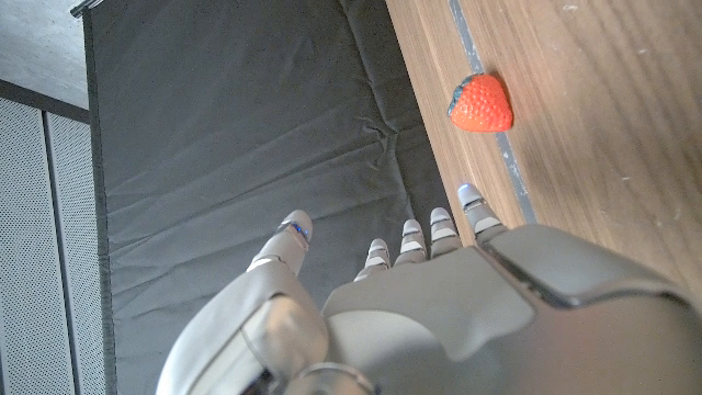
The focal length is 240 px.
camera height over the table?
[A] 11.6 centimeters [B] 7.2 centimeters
[A] 11.6 centimeters
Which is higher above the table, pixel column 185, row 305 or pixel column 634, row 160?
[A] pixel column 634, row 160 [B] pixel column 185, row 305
[B] pixel column 185, row 305
